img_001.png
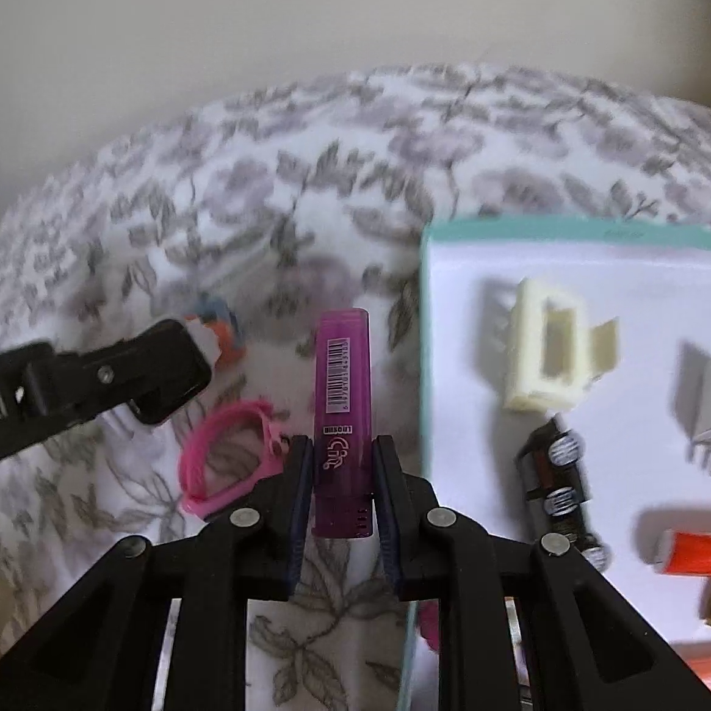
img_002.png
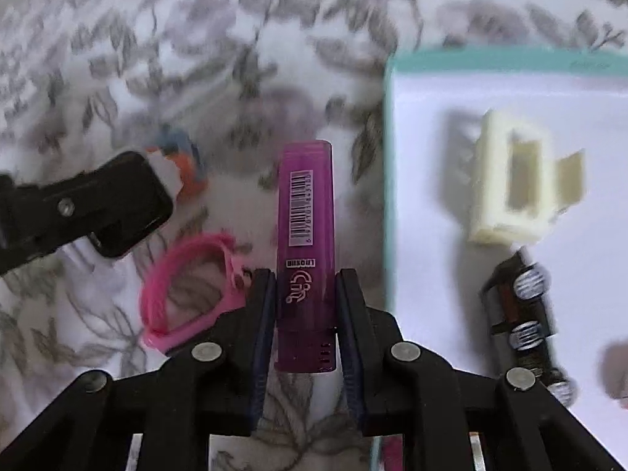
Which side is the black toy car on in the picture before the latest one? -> Right.
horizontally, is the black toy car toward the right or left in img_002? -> Right.
